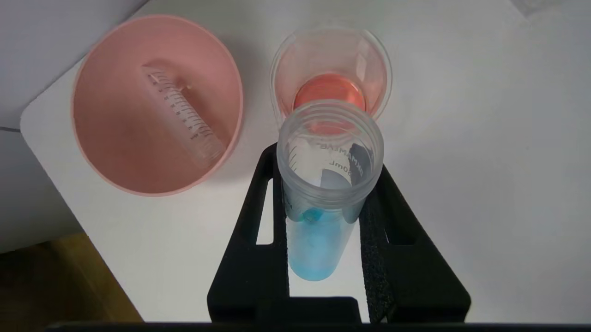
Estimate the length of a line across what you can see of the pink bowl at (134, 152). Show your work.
Physical span ≈ 14.3 cm
Edges: (72, 105), (242, 105)
Span in pixels = 242 - 72 = 170 px
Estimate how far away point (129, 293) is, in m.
0.33
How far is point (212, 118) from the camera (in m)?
0.30
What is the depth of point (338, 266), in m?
0.30
